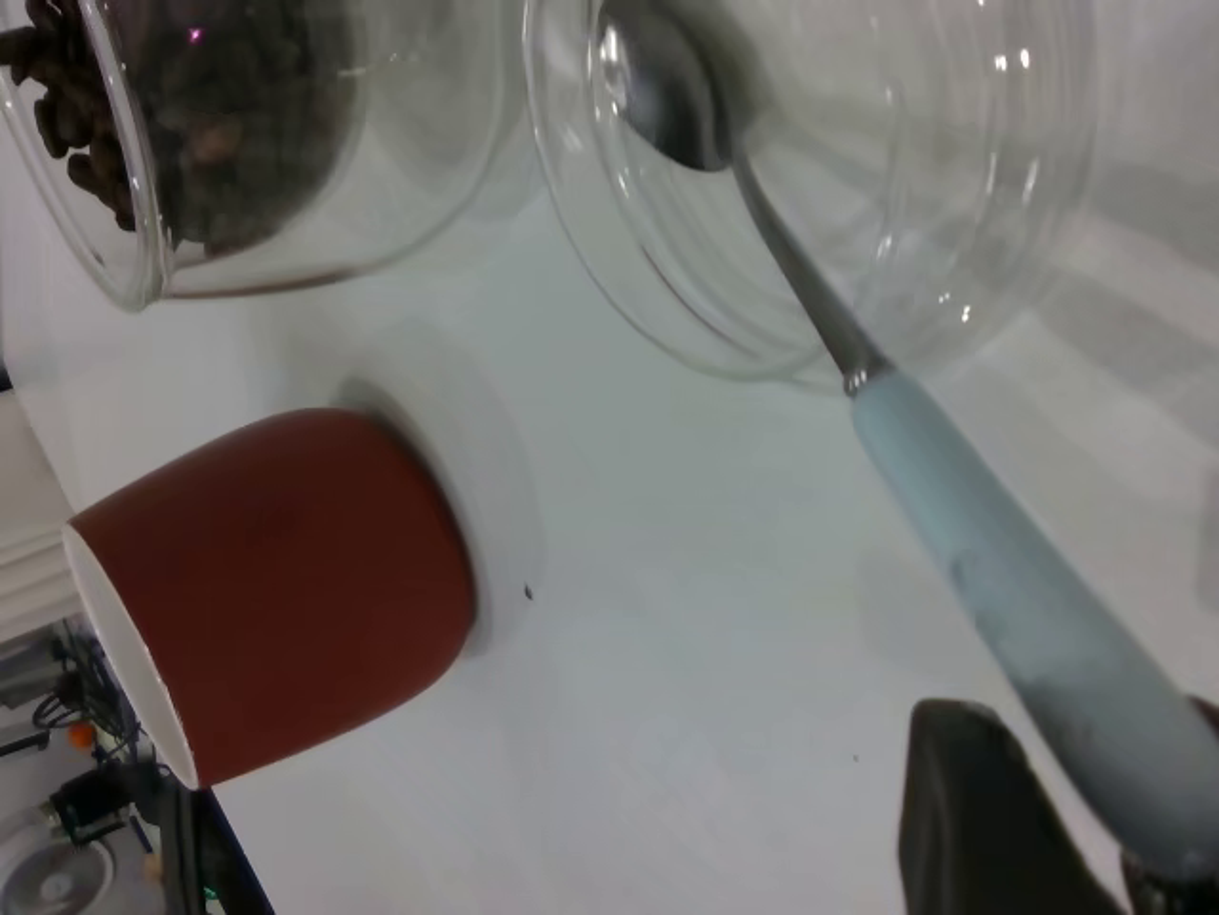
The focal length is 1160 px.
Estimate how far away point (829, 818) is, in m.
0.241
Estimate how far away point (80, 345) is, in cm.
63.7
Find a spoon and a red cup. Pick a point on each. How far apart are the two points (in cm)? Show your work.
Spoon: at (1136, 748), depth ≈ 11.4 cm
Red cup: at (277, 586), depth ≈ 29.5 cm
Offset across the image ≈ 13.4 cm
Depth offset = 29.5 - 11.4 = 18.1 cm
Total distance = √(offset across the image² + depth offset²) = √(13.4² + 18.1²) = 22.5 cm
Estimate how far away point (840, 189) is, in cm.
17.5
